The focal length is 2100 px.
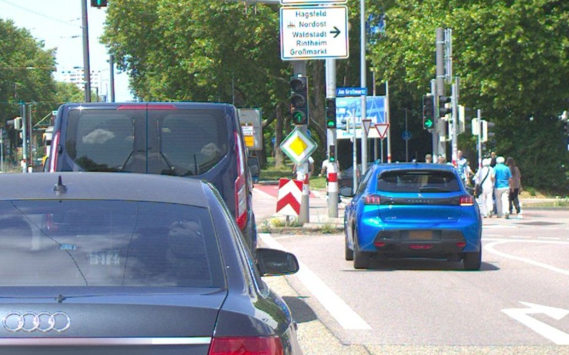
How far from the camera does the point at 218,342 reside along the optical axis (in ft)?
21.7

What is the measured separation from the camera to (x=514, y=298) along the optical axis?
22470mm

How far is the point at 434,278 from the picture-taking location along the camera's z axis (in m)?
25.8

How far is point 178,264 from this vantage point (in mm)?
7467

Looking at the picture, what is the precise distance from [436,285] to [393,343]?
773 centimetres

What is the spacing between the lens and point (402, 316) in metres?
19.8

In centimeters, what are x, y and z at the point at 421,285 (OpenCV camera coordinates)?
(160, 125, 2461)

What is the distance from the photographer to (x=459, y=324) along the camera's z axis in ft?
62.3

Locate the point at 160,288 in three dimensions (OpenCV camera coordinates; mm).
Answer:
(-490, 437, 8263)

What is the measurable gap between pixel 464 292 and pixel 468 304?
202cm

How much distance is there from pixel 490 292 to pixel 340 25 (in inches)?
995

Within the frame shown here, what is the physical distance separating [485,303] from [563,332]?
10.5 feet

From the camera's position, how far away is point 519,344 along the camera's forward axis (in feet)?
55.7

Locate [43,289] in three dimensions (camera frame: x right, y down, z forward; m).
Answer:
(-0.95, 0.44, 8.26)

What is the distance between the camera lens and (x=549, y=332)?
18.3m

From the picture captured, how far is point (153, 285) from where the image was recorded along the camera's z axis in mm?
7136

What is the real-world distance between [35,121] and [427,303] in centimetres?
5731

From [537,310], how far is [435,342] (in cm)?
355

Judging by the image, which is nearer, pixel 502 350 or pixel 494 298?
pixel 502 350
